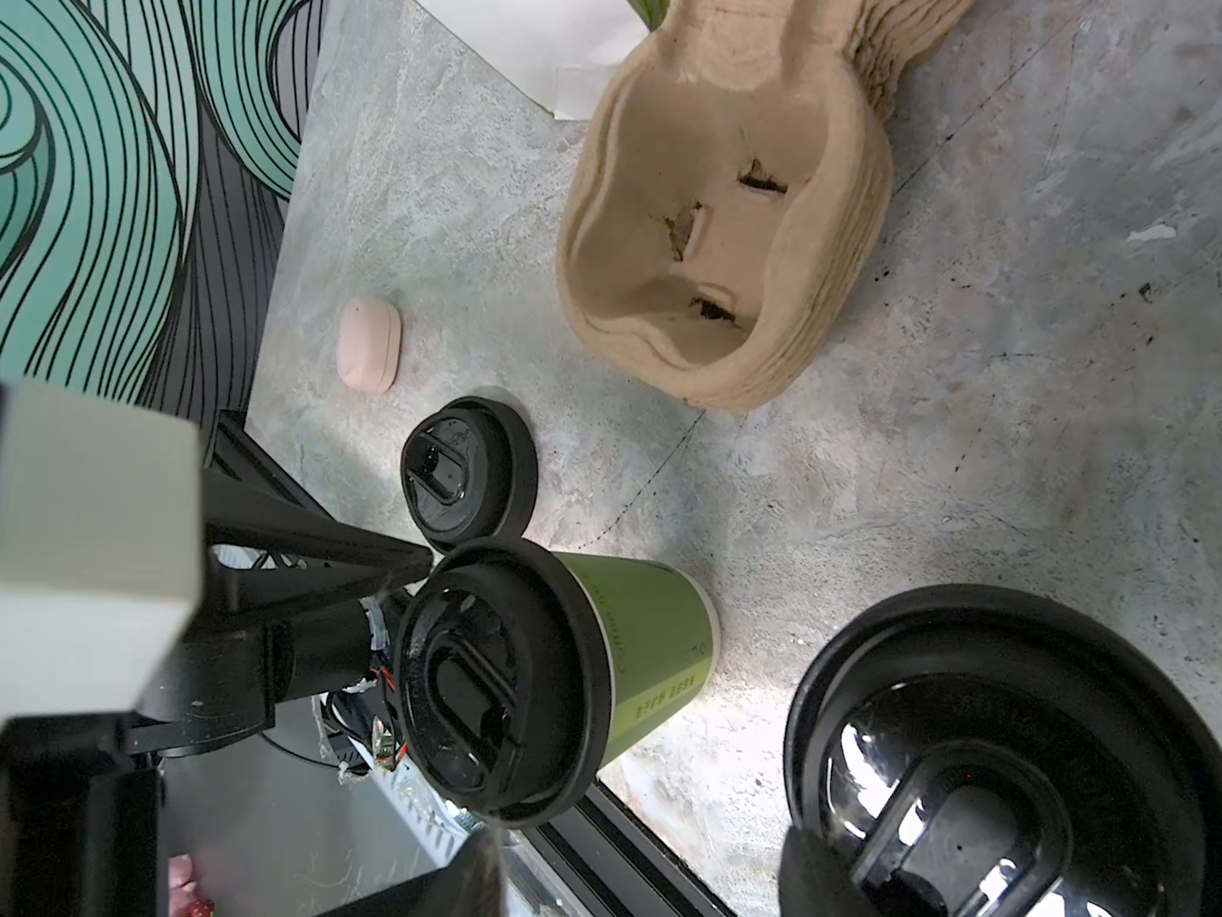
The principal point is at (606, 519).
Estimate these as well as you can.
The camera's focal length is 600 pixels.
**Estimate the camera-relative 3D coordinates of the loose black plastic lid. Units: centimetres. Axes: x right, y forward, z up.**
(-9.3, 33.0, 2.5)

